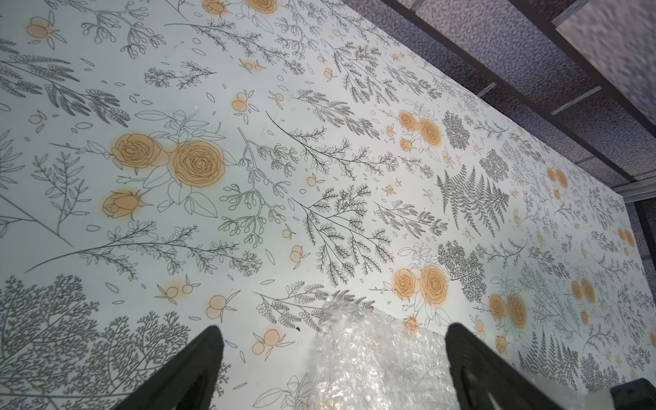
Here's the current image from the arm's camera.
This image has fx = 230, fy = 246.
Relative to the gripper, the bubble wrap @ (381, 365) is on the right.
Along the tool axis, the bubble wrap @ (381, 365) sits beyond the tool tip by 6.0 cm.
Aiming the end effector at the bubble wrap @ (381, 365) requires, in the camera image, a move down.
